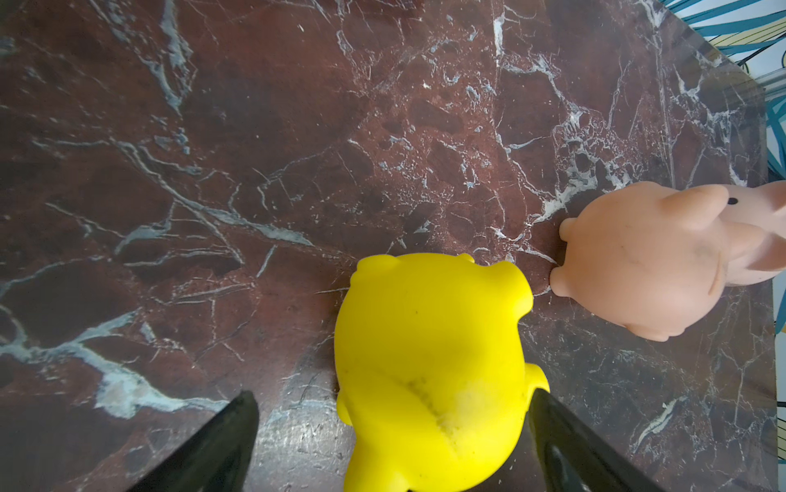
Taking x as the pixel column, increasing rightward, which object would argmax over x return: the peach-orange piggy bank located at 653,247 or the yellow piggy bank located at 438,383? The peach-orange piggy bank.
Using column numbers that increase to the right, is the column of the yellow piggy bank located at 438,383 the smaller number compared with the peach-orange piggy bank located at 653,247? Yes.
